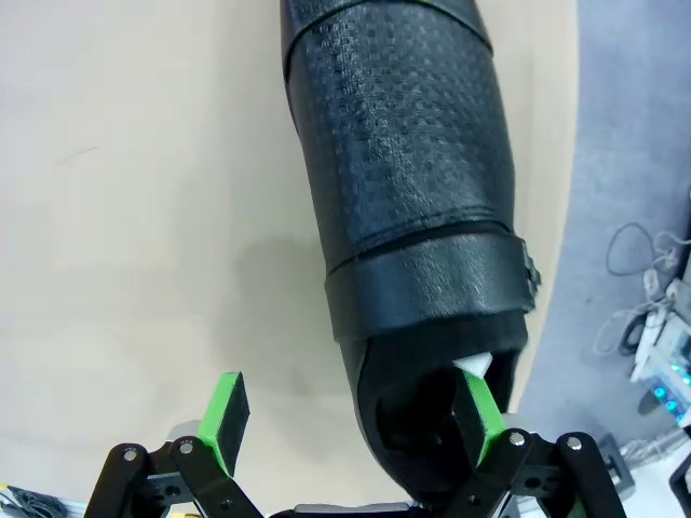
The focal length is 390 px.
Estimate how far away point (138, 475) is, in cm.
8.0
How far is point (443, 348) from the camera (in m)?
0.102
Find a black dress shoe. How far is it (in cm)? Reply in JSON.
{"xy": [405, 205], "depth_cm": 10.9}
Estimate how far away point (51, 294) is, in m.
0.186
